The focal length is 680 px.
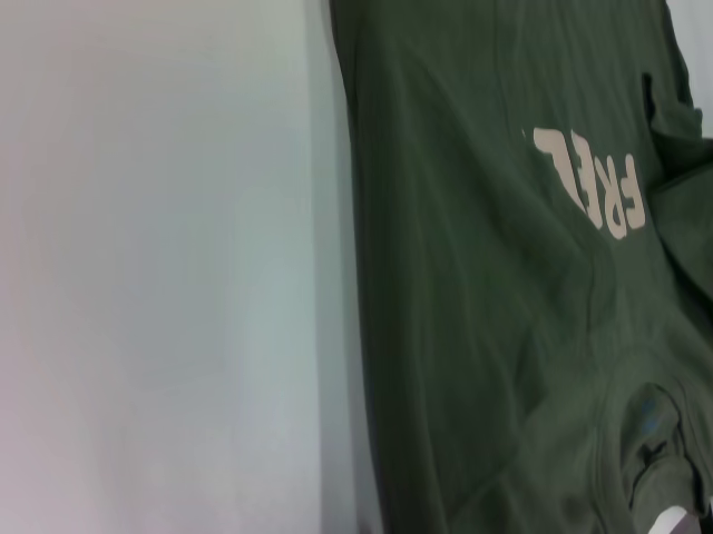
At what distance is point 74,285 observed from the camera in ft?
0.455

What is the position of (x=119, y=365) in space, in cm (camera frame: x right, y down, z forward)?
(-4.8, 2.0, 14.3)

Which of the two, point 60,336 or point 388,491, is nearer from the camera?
point 60,336

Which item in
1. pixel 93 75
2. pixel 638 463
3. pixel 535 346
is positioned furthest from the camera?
pixel 638 463

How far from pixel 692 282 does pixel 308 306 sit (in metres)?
0.375

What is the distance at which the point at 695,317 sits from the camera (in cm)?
47.3

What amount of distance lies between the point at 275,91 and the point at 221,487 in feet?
0.358

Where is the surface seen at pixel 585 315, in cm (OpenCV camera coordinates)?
(10.7, 2.0, 31.1)

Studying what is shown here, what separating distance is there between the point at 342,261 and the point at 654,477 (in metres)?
0.254

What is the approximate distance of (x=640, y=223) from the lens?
432 millimetres

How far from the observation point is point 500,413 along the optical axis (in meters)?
0.236

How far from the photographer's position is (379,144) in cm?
21.5

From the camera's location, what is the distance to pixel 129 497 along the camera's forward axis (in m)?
0.140

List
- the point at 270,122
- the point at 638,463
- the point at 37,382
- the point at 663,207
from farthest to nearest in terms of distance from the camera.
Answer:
1. the point at 663,207
2. the point at 638,463
3. the point at 270,122
4. the point at 37,382

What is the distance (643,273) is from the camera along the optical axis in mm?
416

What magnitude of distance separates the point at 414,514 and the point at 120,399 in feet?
0.318

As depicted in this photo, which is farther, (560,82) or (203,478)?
(560,82)

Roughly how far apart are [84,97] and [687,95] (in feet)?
1.767

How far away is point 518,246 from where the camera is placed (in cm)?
27.3

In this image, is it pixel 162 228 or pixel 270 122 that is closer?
pixel 162 228

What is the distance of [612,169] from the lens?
0.410m

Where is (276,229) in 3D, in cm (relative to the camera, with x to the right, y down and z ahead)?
(-2.0, -1.2, 18.6)
